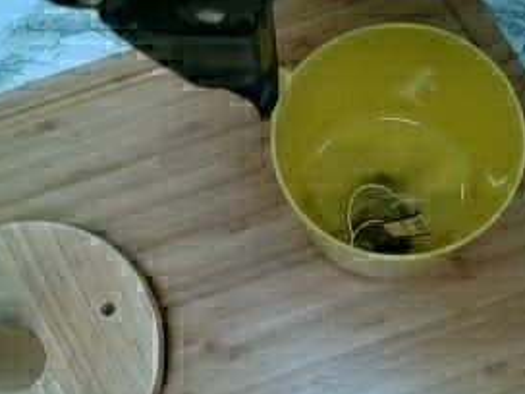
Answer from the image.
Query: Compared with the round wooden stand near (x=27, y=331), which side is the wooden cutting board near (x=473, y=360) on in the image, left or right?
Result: right
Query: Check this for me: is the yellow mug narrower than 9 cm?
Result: no
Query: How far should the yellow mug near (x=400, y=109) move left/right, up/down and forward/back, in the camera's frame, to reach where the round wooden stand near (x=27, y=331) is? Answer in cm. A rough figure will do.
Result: left by 19 cm, down by 11 cm and back by 2 cm
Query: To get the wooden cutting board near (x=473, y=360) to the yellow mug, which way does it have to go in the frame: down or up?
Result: up
